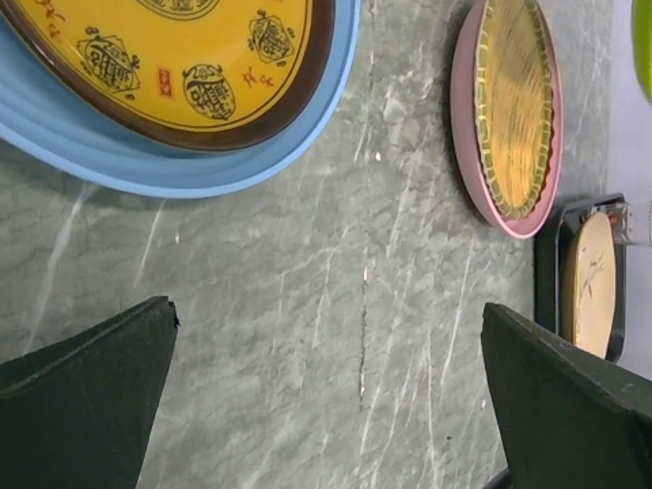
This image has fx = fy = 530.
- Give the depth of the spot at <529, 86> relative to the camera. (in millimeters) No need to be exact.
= 444
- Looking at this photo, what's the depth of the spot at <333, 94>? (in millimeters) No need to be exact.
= 235
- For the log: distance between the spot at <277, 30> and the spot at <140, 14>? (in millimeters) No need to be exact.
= 65
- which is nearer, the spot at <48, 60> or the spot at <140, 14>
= spot at <48, 60>
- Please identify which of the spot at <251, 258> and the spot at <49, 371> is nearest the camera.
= spot at <49, 371>
